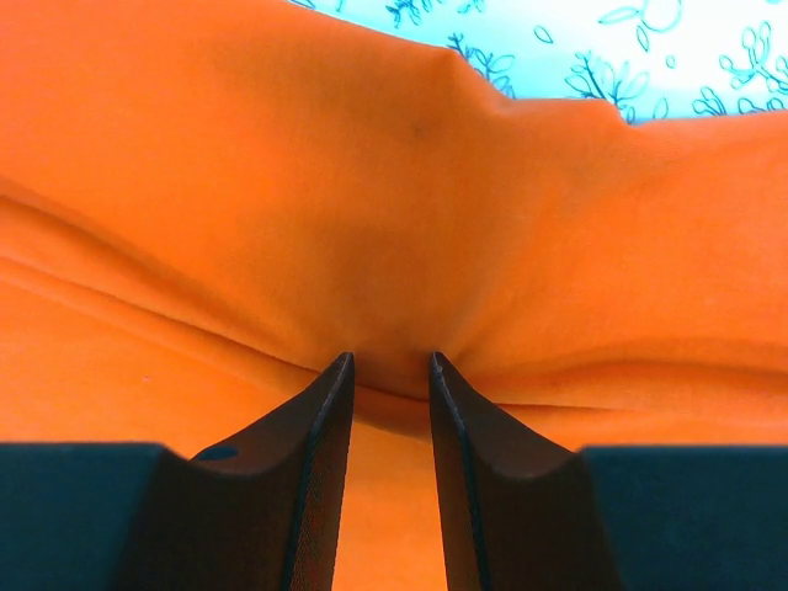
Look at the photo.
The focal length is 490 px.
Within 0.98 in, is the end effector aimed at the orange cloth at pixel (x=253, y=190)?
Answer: no
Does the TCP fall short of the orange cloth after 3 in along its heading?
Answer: no
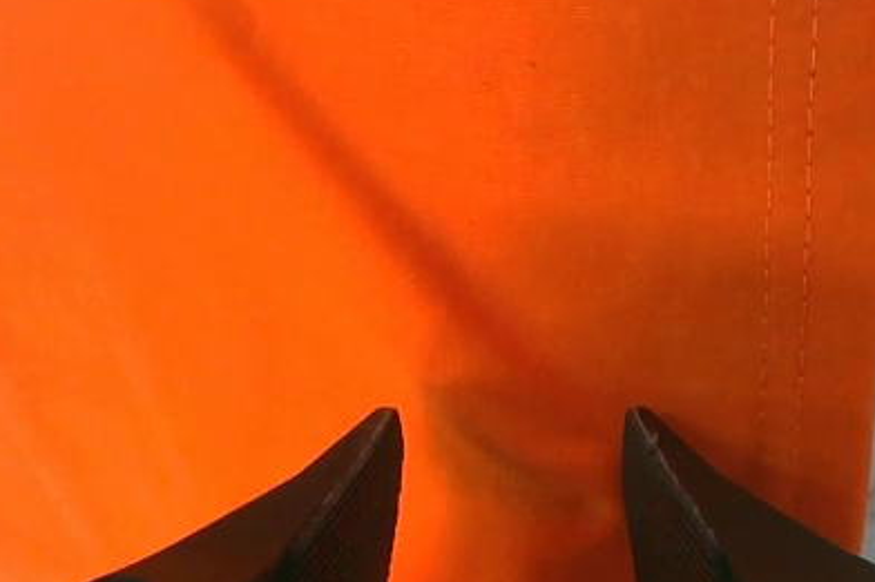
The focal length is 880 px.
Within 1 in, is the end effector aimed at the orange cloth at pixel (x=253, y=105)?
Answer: no
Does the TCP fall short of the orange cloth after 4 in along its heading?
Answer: no
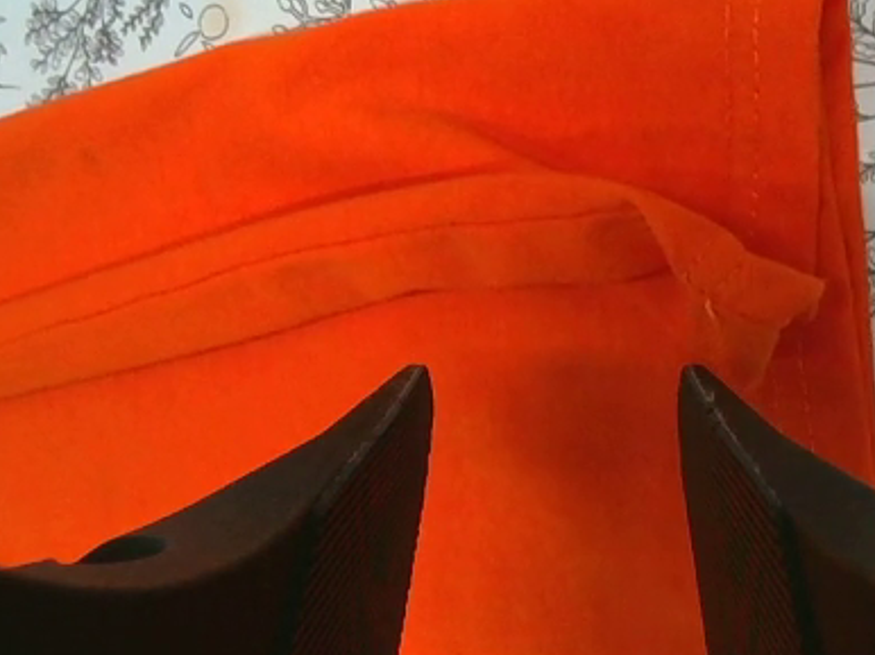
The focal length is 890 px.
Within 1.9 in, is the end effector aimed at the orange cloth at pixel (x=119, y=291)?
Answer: no
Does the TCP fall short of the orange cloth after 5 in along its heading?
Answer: no
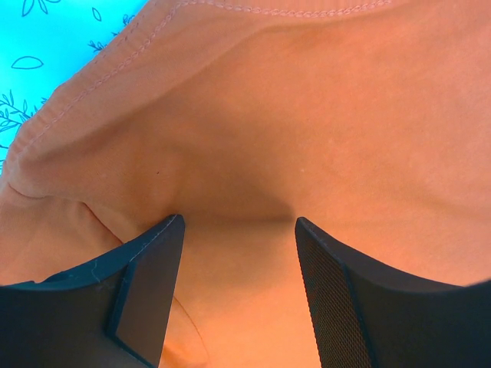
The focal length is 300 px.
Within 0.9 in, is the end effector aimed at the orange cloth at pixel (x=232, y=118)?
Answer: no
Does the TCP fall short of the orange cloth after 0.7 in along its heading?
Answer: yes
